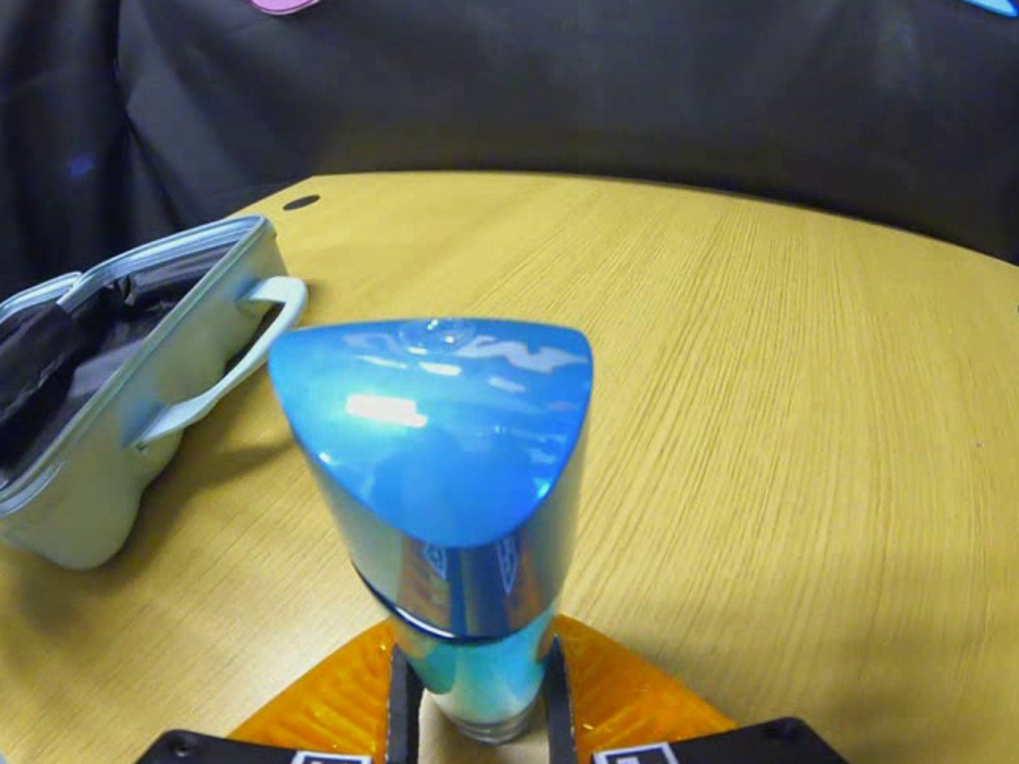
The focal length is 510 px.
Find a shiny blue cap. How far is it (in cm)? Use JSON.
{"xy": [438, 406], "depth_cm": 6.2}
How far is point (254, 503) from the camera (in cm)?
24.3
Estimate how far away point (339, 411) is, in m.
0.063
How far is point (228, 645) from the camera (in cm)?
18.1
